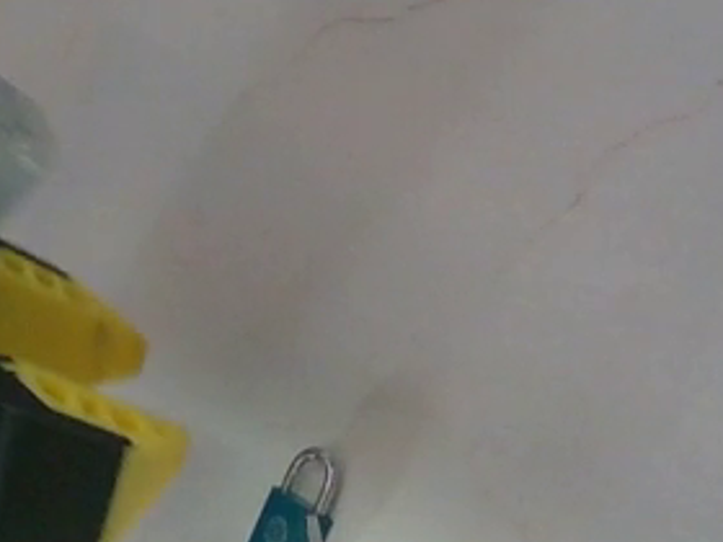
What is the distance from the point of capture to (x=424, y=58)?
0.37 meters

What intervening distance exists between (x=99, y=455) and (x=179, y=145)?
22.4 cm

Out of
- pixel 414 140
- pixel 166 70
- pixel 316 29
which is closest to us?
pixel 414 140

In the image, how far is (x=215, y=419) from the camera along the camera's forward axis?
1.242 feet

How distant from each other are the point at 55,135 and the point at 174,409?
8.56 inches

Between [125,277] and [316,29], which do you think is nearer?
[316,29]

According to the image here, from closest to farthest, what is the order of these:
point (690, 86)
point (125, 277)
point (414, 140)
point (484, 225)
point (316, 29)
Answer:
point (690, 86) → point (484, 225) → point (414, 140) → point (316, 29) → point (125, 277)

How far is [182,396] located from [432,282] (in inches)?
4.82

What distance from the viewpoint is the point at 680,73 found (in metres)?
0.30

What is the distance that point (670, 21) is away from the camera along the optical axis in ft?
1.00

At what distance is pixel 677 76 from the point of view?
0.30 m

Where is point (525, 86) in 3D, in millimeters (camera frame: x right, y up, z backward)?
(54, 61, -334)

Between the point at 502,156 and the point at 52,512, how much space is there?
175 mm

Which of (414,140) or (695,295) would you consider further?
(414,140)

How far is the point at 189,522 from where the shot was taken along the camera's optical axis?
369 mm

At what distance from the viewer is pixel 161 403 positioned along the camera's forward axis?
15.89 inches

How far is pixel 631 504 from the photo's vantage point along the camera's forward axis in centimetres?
26.0

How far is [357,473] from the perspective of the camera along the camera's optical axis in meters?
0.32

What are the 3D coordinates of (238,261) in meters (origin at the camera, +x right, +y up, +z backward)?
(-0.049, 0.004, -0.402)

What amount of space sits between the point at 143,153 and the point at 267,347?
0.495ft

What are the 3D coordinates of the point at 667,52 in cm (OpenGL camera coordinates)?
(9.0, 6.5, -30.1)

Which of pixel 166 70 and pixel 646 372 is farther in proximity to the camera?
pixel 166 70

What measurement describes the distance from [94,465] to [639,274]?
6.13 inches
